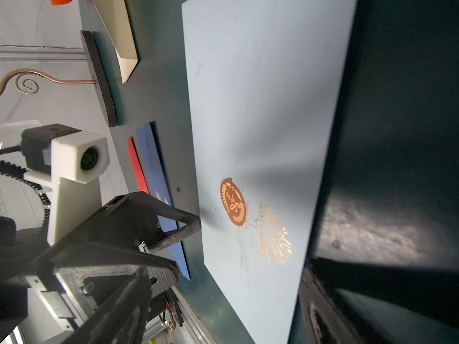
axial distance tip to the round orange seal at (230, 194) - 4.9 cm
